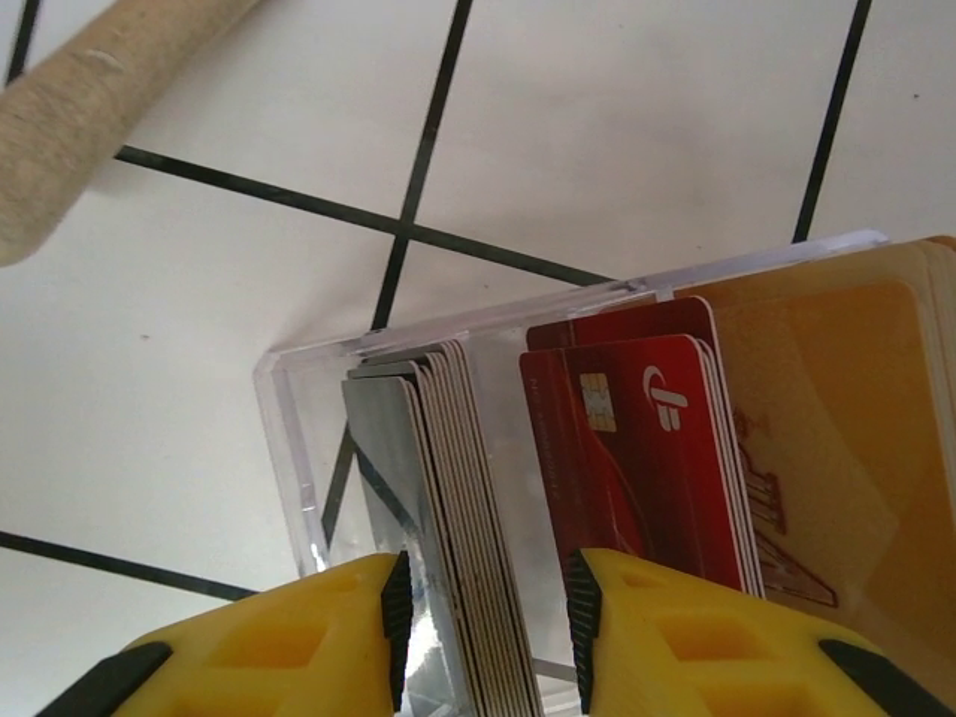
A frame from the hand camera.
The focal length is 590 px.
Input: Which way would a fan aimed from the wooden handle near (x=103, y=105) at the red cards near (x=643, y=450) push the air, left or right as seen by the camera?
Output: right
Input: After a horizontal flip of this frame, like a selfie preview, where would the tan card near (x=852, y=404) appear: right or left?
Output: left
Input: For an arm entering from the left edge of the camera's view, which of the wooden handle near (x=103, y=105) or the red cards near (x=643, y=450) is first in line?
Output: the wooden handle
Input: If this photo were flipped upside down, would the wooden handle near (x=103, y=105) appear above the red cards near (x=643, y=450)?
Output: no
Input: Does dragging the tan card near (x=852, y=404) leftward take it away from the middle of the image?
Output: no
